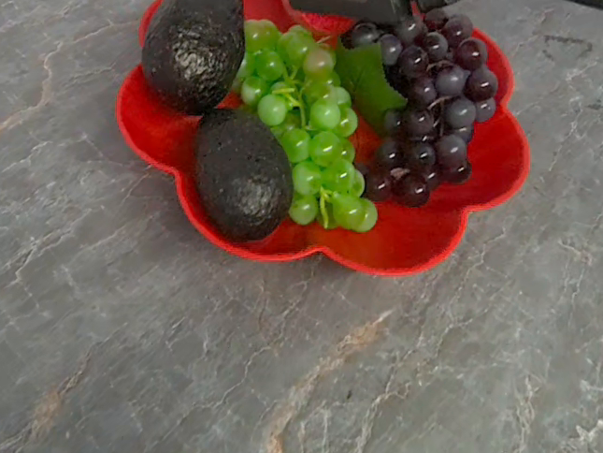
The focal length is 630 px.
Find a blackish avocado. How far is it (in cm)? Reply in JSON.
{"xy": [193, 47], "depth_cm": 34.8}
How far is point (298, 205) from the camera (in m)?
0.36
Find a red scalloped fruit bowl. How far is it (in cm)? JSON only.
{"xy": [411, 238], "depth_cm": 35.8}
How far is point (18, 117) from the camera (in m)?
0.42
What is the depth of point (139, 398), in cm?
31.8
